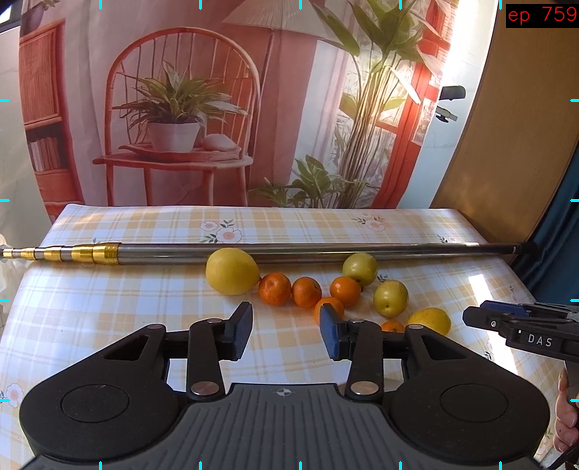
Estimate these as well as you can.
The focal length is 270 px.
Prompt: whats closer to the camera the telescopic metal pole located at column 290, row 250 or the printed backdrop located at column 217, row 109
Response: the telescopic metal pole

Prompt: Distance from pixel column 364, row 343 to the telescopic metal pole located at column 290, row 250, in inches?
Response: 10.9 inches

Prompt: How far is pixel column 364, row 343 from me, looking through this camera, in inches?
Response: 3.3 inches

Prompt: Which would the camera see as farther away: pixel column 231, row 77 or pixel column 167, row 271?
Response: pixel column 231, row 77

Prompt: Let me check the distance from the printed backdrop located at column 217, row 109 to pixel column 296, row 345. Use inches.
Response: 22.5 inches

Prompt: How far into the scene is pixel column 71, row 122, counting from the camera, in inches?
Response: 20.1 inches

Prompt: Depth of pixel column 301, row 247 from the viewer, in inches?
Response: 14.4 inches

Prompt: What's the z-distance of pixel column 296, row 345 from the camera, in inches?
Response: 11.1 inches

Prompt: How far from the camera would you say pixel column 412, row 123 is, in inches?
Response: 26.2 inches

